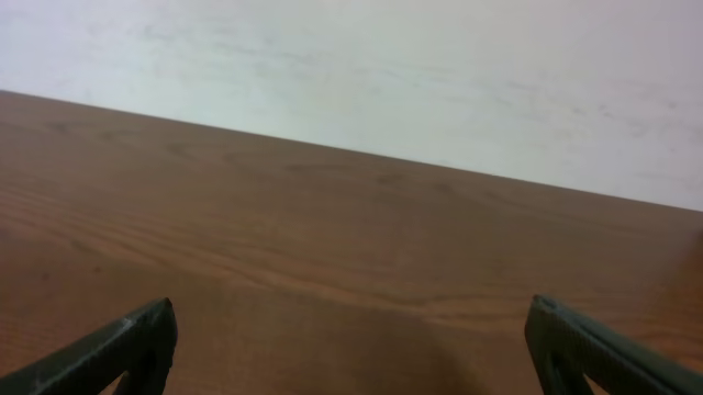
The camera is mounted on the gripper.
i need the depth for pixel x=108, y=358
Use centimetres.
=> 7 centimetres
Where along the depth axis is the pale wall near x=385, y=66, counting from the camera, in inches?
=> 22 inches
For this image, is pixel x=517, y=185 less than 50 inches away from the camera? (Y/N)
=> Y
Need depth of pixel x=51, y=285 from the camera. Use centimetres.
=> 30 centimetres
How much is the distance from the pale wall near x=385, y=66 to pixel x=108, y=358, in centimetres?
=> 55 centimetres
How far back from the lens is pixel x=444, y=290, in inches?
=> 14 inches
